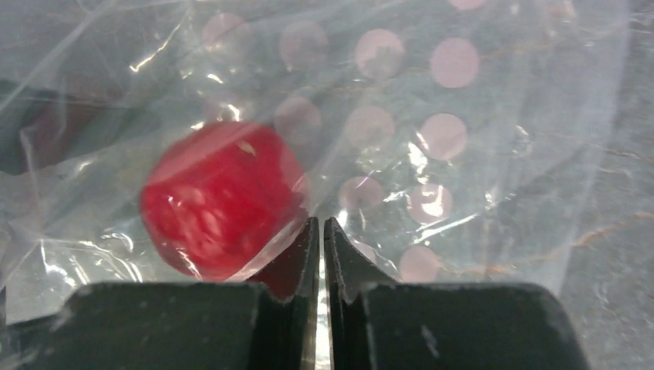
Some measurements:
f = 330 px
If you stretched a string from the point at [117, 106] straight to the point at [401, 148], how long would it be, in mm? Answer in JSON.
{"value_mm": 161}
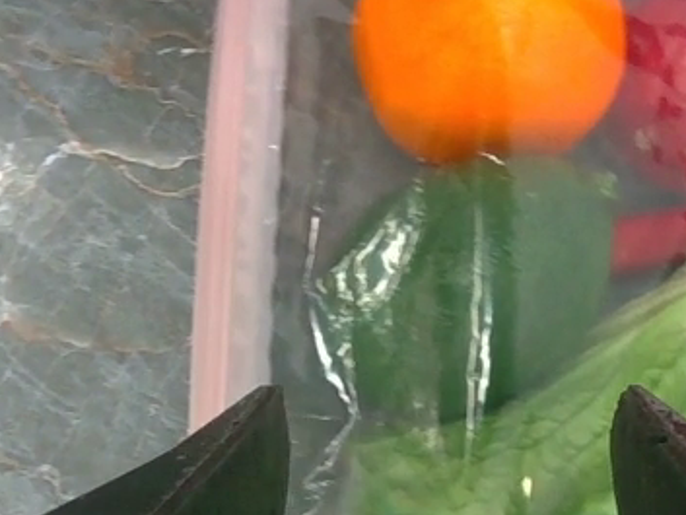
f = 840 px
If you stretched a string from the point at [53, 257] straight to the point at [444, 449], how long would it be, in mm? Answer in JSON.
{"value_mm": 123}
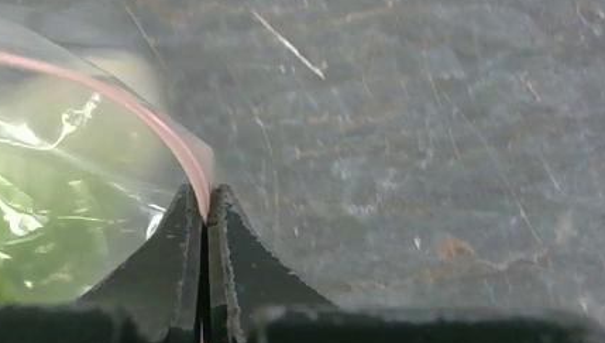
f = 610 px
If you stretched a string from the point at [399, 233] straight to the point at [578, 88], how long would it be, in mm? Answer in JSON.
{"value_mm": 182}
